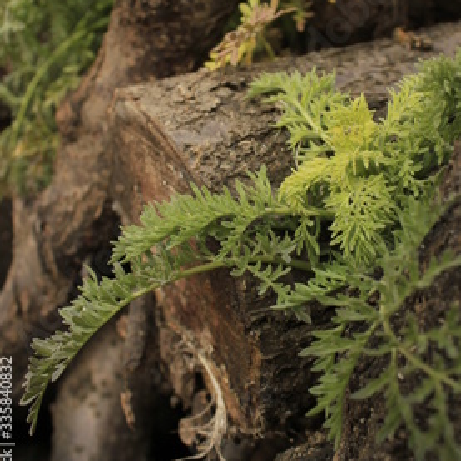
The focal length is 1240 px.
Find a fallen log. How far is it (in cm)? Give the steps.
Location: (215, 160)
Edge pixels: (192, 440), (252, 70)
Span in pixels = √((252 − 192)² + (440 − 70)²) = 375 px
True span ≈ 18.0 cm
Distance from the camera = focal length × true span / span in pixels = 1240 × 18.0 / 375 = 59.5 cm
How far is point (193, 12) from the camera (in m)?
0.667
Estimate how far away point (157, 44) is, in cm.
68.2
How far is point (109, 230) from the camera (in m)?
0.724
